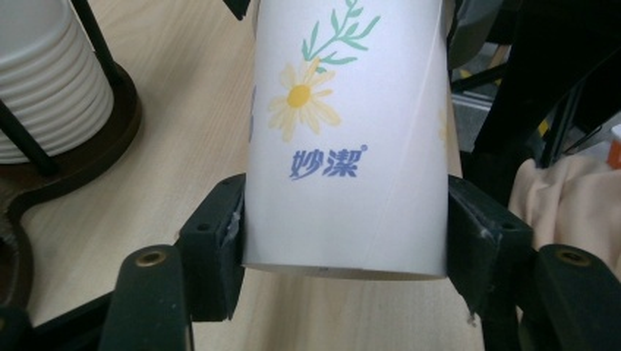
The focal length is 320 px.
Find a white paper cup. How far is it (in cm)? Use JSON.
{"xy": [346, 182], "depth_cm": 6.0}
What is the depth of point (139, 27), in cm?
23.3
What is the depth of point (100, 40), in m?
0.161
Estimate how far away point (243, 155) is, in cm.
18.4
